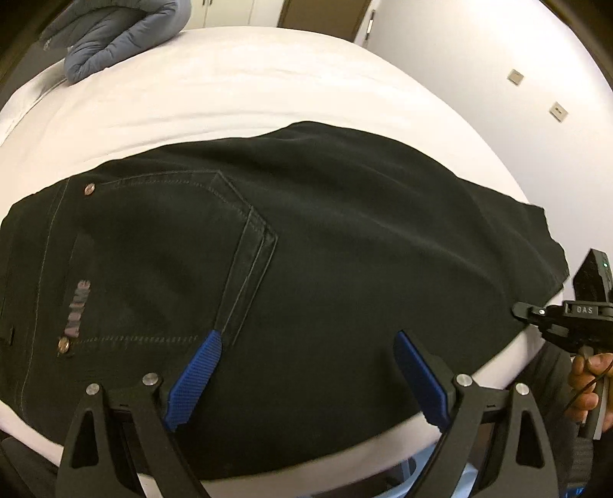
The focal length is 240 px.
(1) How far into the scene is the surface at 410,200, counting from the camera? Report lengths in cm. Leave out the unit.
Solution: 18.3
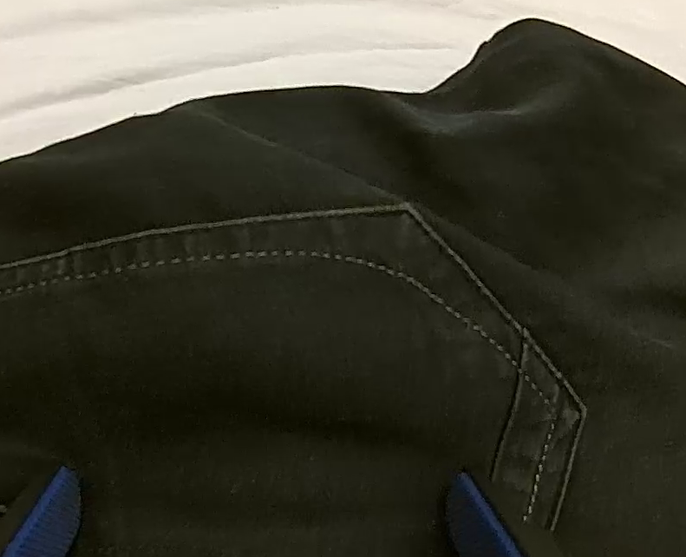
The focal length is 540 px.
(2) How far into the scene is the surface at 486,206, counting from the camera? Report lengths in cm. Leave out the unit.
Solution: 15.9
